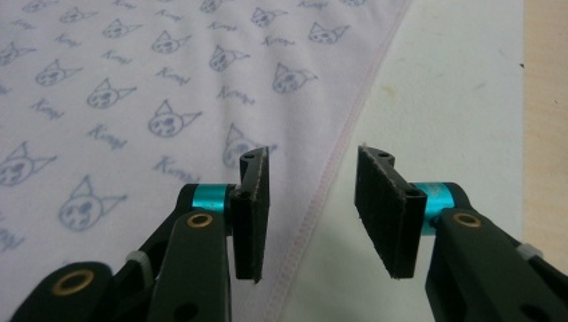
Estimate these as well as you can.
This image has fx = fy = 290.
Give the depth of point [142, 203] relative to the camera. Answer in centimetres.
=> 14.0 cm
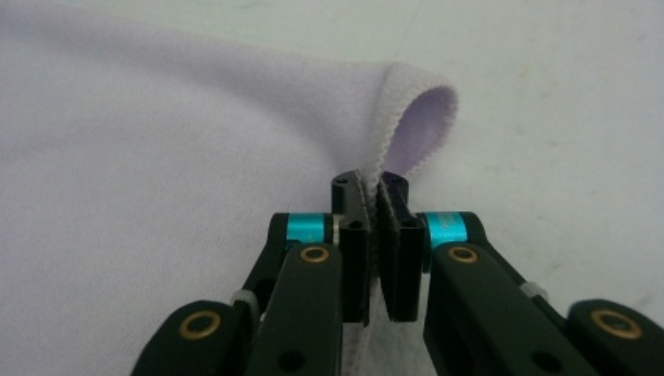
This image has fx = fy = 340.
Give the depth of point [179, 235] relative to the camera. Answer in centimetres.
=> 12.3 cm
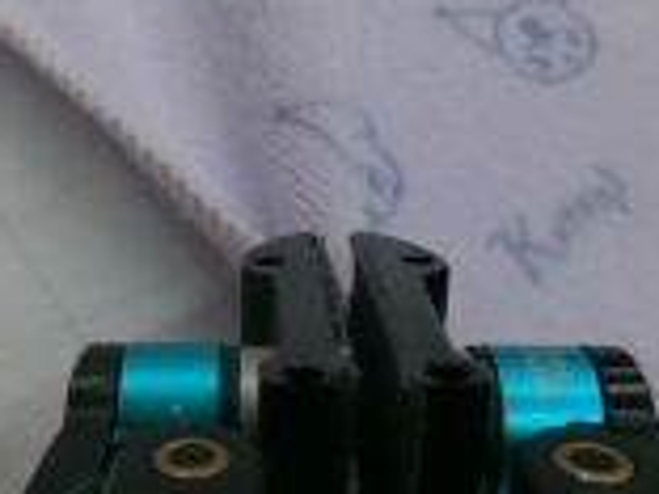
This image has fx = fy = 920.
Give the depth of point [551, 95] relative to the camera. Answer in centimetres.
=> 15.5 cm
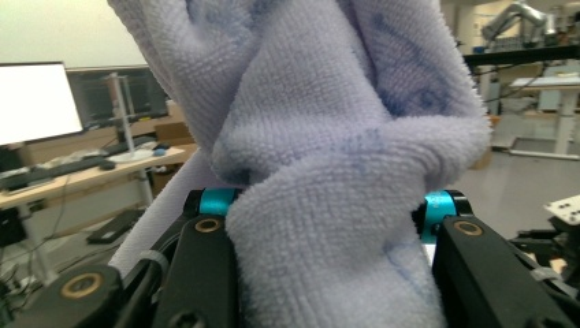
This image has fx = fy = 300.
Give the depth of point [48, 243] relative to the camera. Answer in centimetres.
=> 206.3 cm
